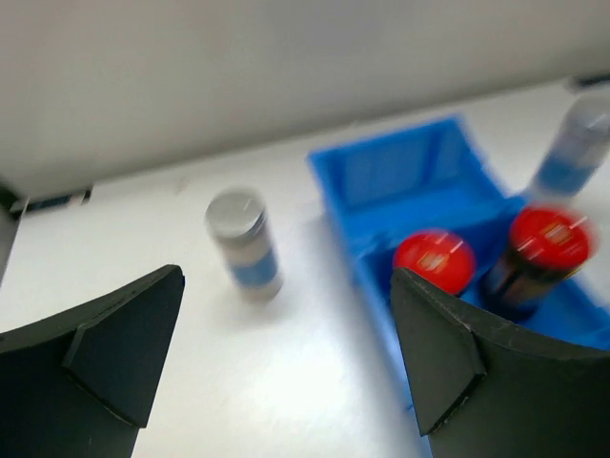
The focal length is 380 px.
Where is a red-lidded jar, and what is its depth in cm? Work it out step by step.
Position in the image: (435, 253)
Edges: (403, 241), (474, 274)
Apparent size = sqrt((474 - 403)^2 + (274 - 241)^2) = 78 px
Real size ≈ 6.6 cm
Distance = focal length * real size / apparent size = 380 * 6.6 / 78 = 32.2 cm
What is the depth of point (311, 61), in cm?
57.5
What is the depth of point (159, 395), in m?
0.419
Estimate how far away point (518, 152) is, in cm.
58.6
